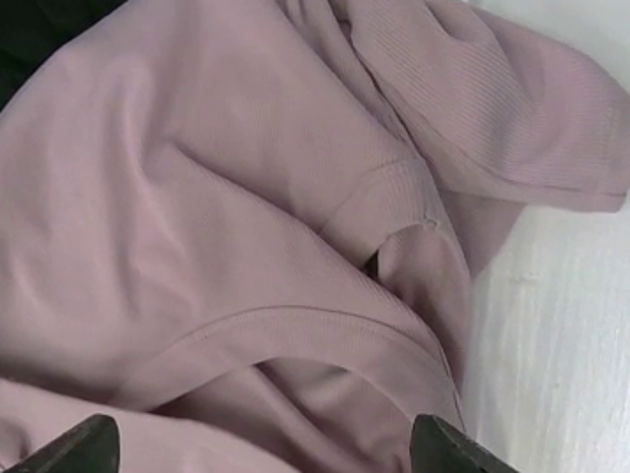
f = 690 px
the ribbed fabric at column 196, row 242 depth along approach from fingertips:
0.145 meters
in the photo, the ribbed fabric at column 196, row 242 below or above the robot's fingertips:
above
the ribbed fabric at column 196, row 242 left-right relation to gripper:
left
